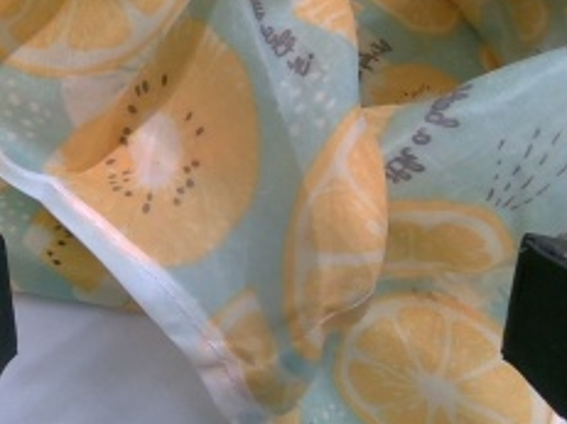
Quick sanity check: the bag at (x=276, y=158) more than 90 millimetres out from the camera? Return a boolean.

false

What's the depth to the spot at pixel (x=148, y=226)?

Roughly 73 millimetres from the viewpoint.

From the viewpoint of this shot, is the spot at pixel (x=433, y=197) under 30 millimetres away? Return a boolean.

false

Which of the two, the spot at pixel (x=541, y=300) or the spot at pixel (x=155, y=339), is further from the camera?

My answer is the spot at pixel (x=155, y=339).

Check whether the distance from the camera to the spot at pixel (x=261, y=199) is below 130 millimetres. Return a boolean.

true

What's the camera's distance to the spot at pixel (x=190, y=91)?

Roughly 77 millimetres.

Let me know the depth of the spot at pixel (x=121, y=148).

Estimated at 79 millimetres.

